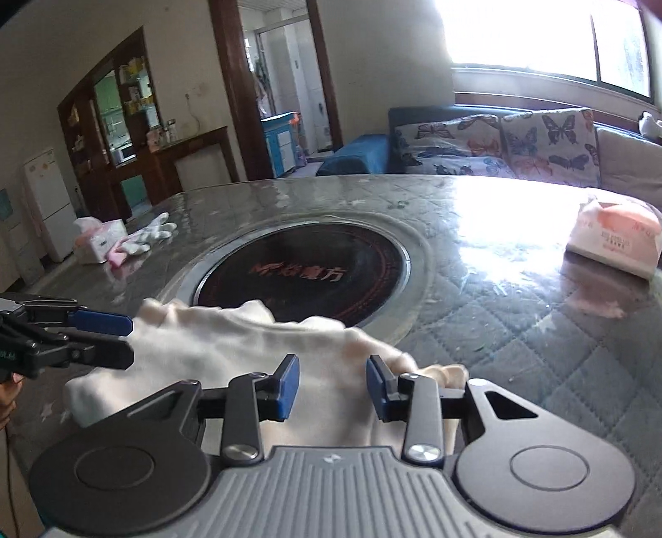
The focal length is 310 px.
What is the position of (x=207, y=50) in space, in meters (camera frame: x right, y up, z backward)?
(-0.918, 1.660, -1.768)

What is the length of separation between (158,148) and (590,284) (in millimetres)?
2176

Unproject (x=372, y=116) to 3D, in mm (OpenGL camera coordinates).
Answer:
(281, 1043, -1924)

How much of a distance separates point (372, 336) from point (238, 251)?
23.4cm

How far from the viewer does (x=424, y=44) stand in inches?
64.42

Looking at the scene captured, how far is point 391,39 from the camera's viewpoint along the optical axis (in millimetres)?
1643

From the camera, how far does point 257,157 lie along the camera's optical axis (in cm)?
232.3

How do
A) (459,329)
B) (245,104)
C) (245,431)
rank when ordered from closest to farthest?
(245,431) → (459,329) → (245,104)

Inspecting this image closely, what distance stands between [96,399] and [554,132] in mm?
1965

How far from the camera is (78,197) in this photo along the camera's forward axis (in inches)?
106.55

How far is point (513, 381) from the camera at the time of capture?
16.4 cm

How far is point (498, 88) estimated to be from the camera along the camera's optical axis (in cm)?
183.0

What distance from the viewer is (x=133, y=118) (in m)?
2.24

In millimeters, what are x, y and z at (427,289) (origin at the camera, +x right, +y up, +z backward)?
(83, -17, -258)

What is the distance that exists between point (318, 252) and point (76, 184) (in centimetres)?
399.1

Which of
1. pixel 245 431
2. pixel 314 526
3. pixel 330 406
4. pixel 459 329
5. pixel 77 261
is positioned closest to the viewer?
pixel 314 526

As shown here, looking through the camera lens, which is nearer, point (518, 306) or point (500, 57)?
point (518, 306)

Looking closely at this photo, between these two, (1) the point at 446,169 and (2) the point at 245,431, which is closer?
(2) the point at 245,431

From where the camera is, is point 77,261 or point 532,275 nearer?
point 532,275

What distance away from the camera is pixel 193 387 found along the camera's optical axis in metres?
0.08

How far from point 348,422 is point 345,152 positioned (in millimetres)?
1346

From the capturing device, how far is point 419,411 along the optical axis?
71 millimetres

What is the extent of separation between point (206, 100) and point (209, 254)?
218.6 centimetres
